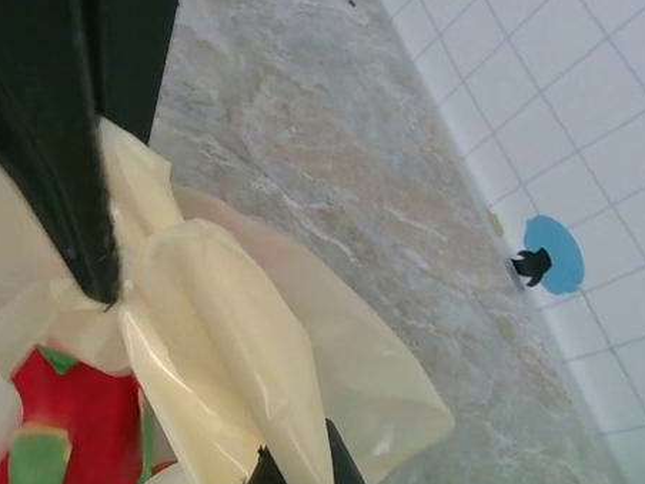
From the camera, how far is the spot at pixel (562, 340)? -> Somewhere near 0.612 m.
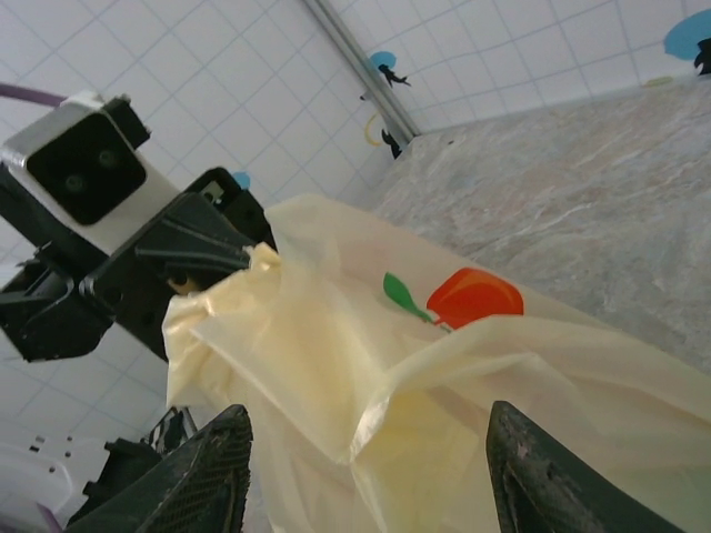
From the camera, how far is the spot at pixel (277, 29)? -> Somewhere near 0.819 m.
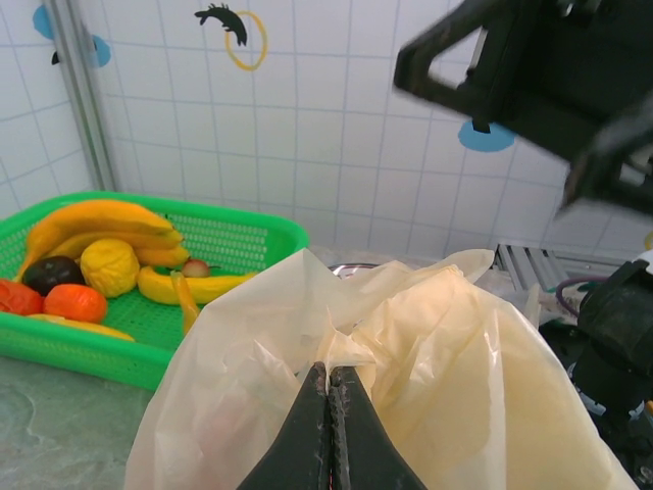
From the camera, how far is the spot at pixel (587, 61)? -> Somewhere near 0.160 m.
